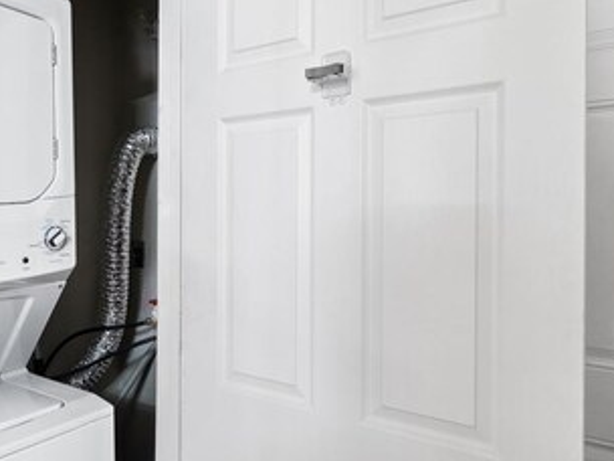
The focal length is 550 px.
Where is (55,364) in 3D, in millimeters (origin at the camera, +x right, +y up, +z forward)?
(-957, -507, 1996)

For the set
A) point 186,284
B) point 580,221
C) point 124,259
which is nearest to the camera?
point 580,221

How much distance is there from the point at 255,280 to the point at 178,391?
1.27 ft

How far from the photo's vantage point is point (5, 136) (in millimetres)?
1167

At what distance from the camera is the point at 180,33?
4.38 feet

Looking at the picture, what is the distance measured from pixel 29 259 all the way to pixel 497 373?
1009 millimetres

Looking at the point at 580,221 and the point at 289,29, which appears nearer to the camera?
the point at 580,221

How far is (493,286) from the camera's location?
0.96 m

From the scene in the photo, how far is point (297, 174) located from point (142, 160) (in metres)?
1.00

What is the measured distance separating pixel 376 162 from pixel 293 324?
0.38 m

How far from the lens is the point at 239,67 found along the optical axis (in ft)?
4.03

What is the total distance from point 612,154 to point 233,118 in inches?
36.7

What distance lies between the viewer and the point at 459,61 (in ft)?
3.20

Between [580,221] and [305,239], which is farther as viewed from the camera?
[305,239]

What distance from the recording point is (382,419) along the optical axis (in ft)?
3.54

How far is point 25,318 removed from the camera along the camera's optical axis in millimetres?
1334

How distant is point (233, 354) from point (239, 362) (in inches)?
0.9

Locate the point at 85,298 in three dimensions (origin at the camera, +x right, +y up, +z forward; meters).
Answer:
(-0.88, -0.27, 2.09)

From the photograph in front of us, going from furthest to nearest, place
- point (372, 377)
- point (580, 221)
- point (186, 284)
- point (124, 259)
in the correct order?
point (124, 259) > point (186, 284) > point (372, 377) > point (580, 221)

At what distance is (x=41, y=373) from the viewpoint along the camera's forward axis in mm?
1891

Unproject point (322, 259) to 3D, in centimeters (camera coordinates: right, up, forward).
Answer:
(3, -6, 113)

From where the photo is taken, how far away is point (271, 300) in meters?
1.20

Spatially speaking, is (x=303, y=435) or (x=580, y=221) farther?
(x=303, y=435)
